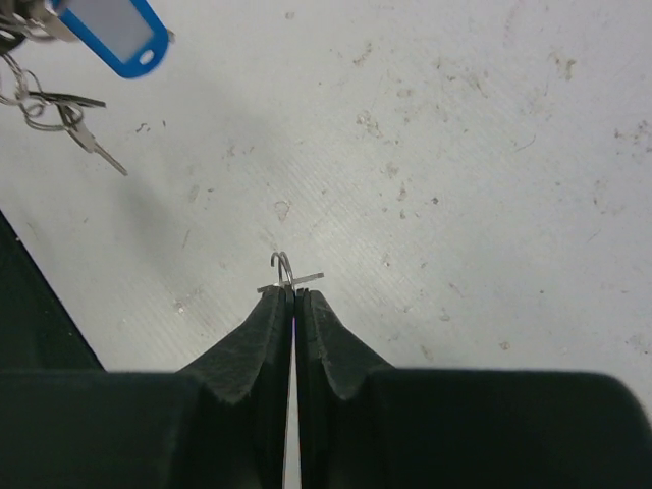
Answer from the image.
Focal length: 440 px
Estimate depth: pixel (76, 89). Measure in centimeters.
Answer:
Depth: 30.2 centimetres.
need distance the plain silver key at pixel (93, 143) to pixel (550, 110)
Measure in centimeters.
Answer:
Looks like 30.3 centimetres.
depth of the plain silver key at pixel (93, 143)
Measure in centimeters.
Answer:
29.2 centimetres.
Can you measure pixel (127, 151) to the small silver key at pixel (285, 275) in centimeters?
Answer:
I get 13.8 centimetres.
